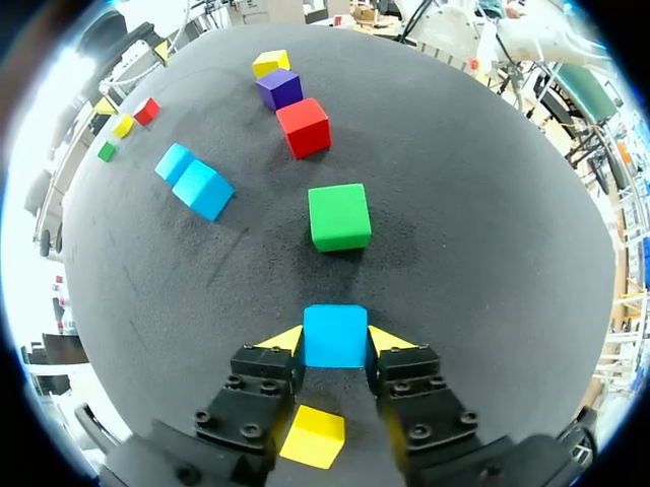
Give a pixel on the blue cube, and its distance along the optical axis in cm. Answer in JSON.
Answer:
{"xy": [335, 335], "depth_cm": 10.0}

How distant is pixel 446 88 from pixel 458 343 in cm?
26.0

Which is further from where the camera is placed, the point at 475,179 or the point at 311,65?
the point at 311,65

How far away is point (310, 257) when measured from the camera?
0.13 metres

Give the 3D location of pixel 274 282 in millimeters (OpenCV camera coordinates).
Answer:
(-38, 22, 131)

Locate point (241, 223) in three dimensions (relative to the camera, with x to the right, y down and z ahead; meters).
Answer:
(-0.067, -0.017, 0.141)

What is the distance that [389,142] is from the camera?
152mm

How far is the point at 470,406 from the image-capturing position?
0.10 meters

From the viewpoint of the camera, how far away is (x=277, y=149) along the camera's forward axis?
154 millimetres

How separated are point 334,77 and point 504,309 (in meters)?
0.27

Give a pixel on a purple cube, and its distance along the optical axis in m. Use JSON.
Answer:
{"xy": [278, 88], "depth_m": 0.139}

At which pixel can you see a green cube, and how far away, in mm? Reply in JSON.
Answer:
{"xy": [339, 217], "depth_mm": 108}

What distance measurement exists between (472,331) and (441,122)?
0.18 m

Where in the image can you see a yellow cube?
[312,437]

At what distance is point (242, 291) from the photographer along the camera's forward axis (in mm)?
130

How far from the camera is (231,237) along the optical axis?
13.9 centimetres

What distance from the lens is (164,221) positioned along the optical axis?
0.478 feet

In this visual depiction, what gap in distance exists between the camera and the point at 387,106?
16.3 centimetres

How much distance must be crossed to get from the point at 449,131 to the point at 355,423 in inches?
9.74

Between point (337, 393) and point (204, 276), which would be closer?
point (337, 393)

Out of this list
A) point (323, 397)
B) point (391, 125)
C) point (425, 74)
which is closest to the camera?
point (323, 397)

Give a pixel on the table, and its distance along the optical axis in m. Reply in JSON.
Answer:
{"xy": [486, 202], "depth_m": 0.138}

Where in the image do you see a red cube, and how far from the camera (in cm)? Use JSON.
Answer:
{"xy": [304, 127], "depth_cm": 12.3}
